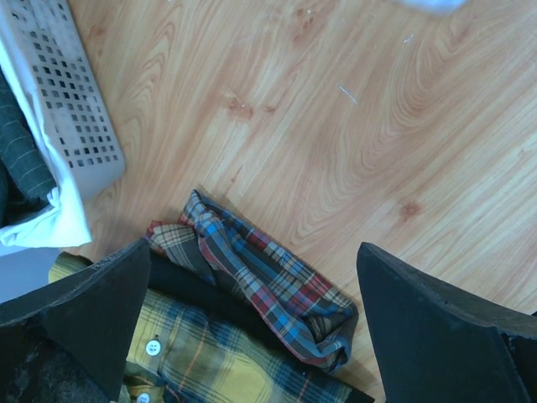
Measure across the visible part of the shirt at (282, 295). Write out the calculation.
Physical size: about 20.2 cm
Edge pixels: (179, 219), (350, 346)
Size in pixels = sqrt((350 - 179)^2 + (346 - 219)^2) = 213 px
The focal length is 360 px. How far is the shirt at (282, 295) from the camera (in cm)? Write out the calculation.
Distance = focal length * physical size / size in pixels = 360 * 20.2 / 213 = 34.1 cm
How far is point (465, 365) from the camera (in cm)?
7.3
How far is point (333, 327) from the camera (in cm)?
31.1
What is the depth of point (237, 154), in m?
0.34
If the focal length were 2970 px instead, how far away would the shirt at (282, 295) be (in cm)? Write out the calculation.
Distance = focal length * physical size / size in pixels = 2970 * 20.2 / 213 = 281.7 cm
